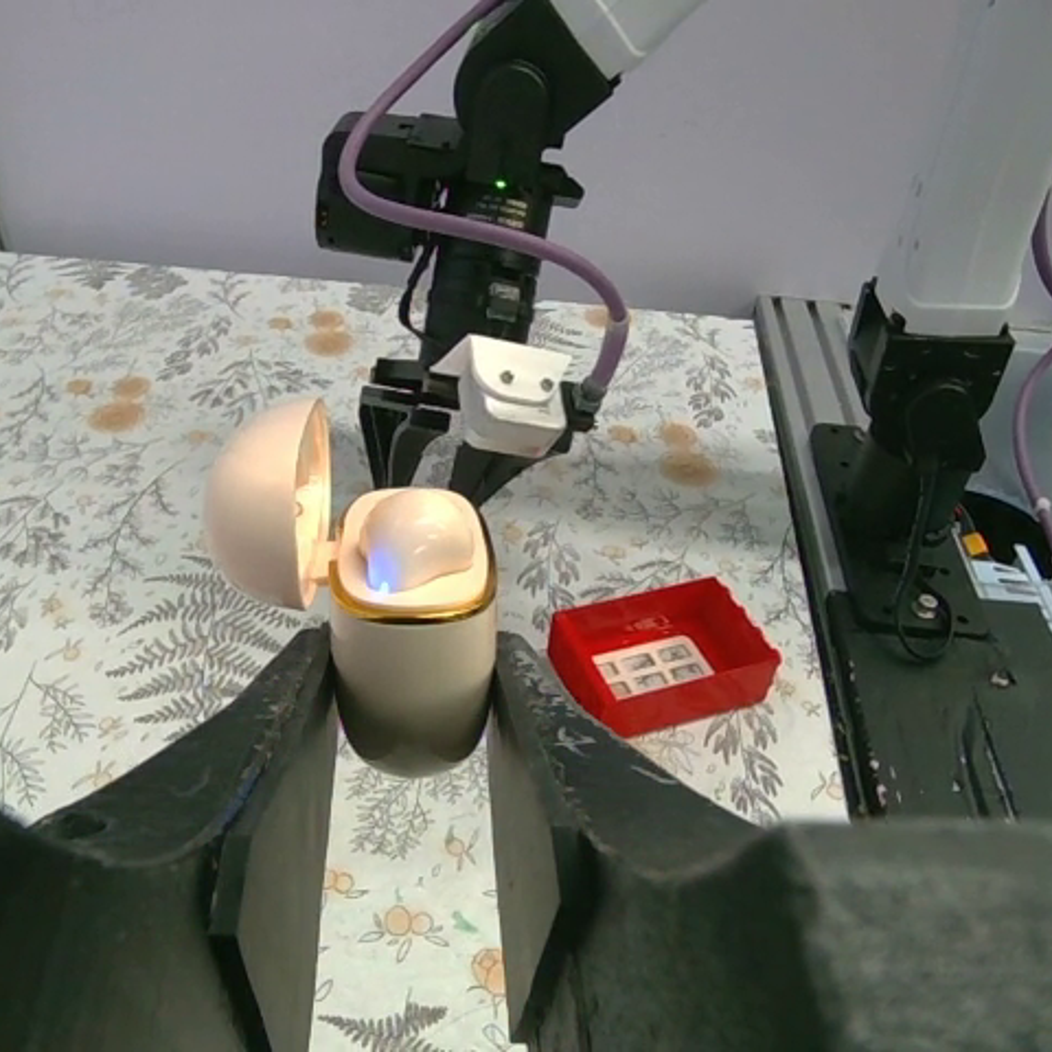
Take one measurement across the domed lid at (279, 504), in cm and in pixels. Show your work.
Physical span ≈ 1.7 cm
Edge pixels: (204, 504), (329, 504)
Span in pixels = 329 − 204 = 125 px
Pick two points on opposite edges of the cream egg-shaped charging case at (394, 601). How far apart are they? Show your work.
Physical span ≈ 5.1 cm
Edge pixels: (255, 416), (484, 721)
Span in pixels = √((484 − 255)² + (721 − 416)²) = 381 px
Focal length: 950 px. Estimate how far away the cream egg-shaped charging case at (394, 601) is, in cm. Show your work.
Distance = focal length × physical span / span in pixels = 950 × 5.1 / 381 = 12.7 cm
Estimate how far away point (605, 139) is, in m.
0.777
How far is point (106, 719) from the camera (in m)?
0.472
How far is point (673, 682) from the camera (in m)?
0.494
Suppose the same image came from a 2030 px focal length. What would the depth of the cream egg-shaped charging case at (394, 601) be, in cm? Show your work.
Distance = focal length × physical span / span in pixels = 2030 × 5.1 / 381 = 27.2 cm
